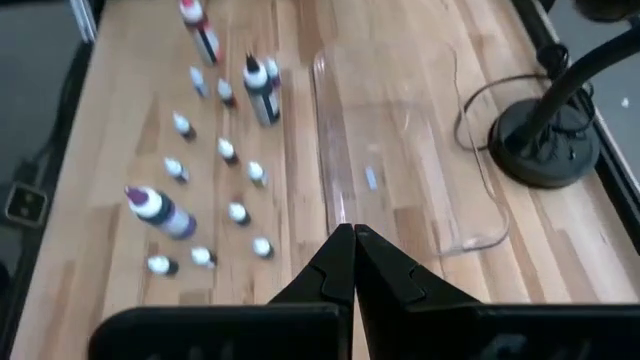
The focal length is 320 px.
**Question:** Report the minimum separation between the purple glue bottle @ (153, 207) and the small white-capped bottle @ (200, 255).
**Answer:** 2.8cm

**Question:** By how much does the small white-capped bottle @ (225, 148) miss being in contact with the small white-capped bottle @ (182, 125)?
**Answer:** 3.5cm

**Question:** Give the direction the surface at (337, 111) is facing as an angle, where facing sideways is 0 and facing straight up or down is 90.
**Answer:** 90 degrees

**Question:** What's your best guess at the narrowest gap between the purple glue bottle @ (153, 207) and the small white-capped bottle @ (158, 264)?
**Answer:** 2.3cm

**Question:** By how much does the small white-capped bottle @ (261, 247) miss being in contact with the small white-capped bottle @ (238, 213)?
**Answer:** 3.1cm

